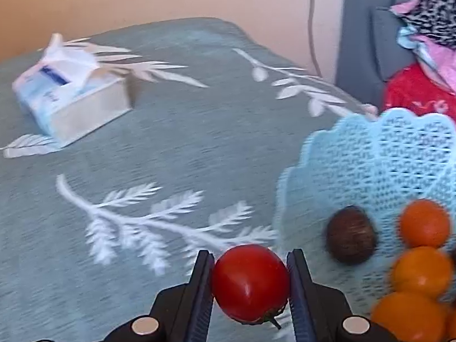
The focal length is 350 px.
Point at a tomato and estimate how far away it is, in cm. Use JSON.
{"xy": [250, 283], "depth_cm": 10.5}
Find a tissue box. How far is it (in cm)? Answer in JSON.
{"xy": [73, 102], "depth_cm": 29.6}
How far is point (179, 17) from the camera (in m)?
1.108
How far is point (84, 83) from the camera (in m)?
0.302
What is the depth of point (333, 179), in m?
0.245
